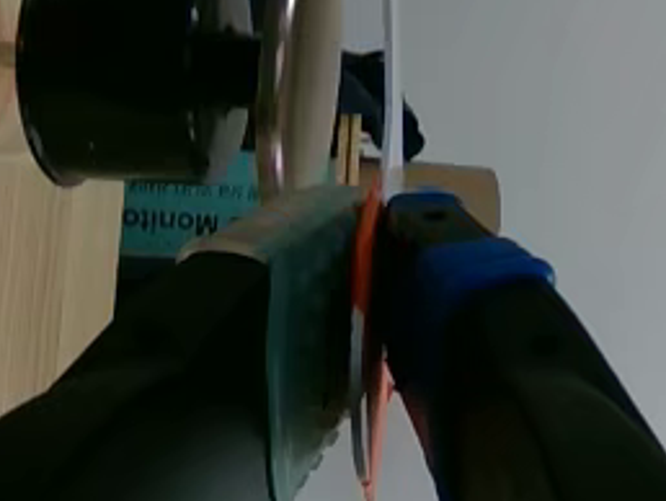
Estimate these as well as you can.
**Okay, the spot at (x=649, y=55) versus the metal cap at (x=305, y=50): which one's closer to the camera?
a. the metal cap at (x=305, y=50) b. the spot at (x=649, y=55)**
a

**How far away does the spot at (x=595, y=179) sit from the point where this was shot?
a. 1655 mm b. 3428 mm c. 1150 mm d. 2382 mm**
c

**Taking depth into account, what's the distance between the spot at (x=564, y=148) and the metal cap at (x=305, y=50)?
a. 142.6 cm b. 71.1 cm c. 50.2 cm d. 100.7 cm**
d

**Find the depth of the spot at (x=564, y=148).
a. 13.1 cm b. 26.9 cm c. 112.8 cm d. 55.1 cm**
c

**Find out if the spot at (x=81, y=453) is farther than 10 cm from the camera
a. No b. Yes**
a

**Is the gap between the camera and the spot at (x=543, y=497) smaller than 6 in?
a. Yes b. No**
a

